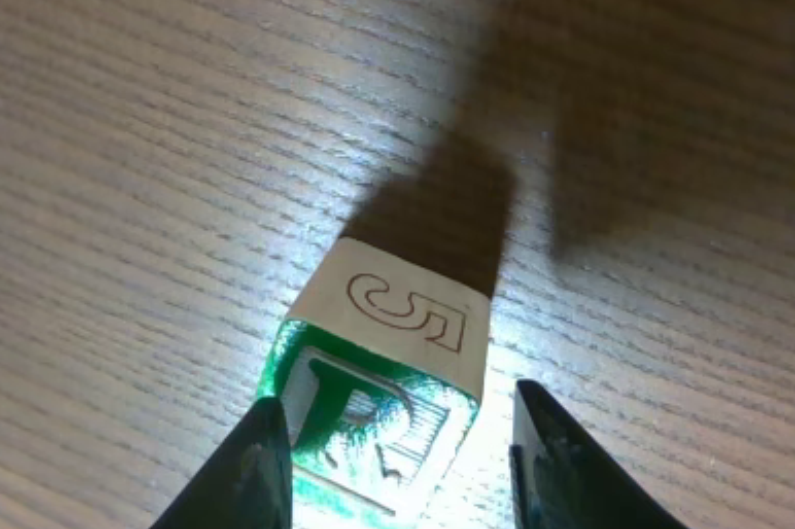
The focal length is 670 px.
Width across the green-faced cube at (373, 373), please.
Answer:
Around 0.030m.
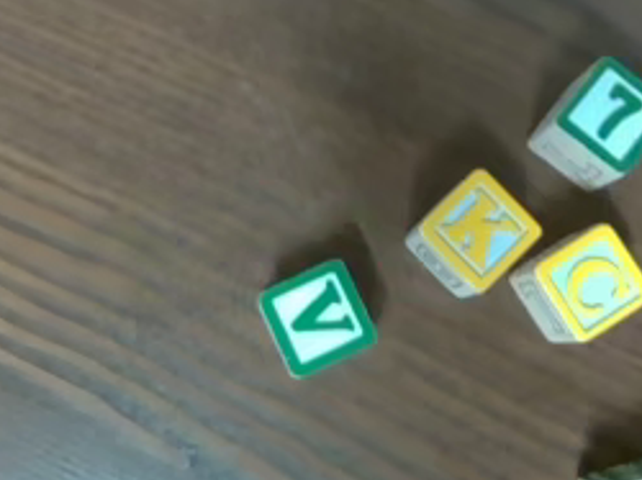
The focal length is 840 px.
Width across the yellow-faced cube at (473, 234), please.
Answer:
Around 0.035m.
